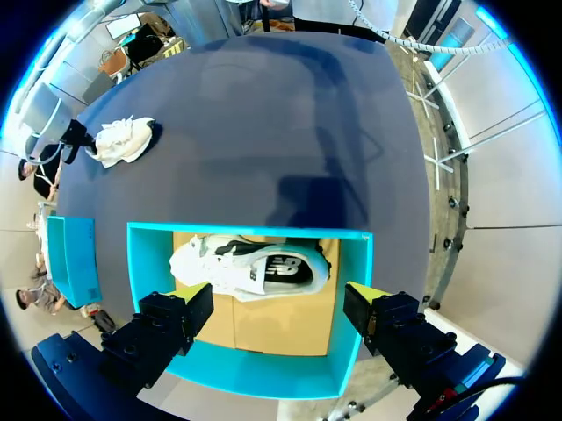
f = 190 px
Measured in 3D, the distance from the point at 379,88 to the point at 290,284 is 0.525 m.
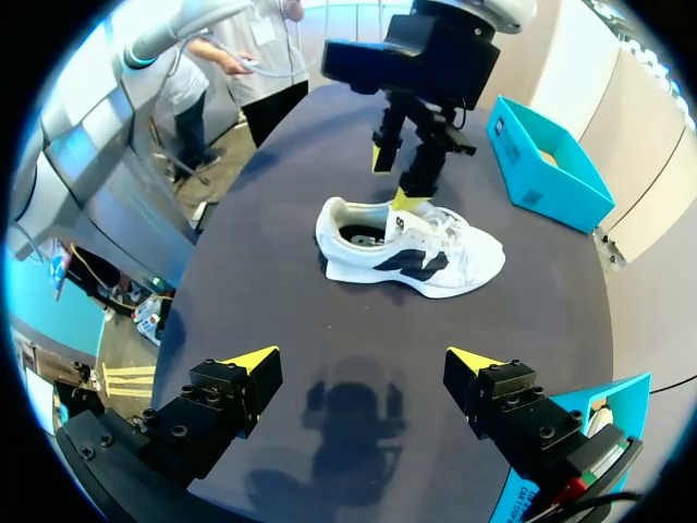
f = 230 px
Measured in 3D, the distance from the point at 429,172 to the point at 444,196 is 0.283 m.
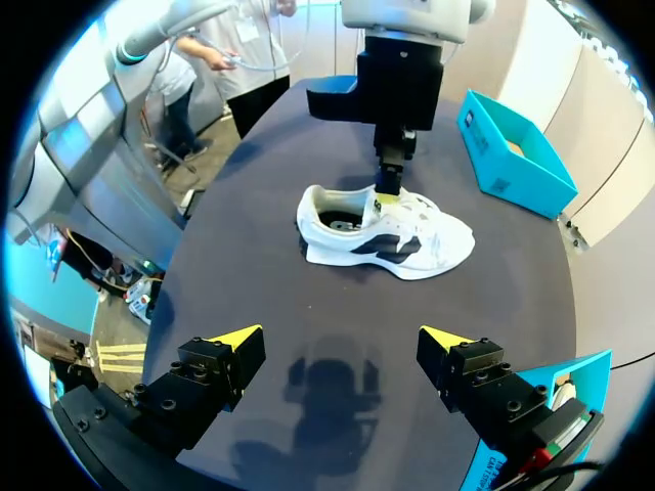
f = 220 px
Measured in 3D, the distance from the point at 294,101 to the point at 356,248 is 0.631 m.
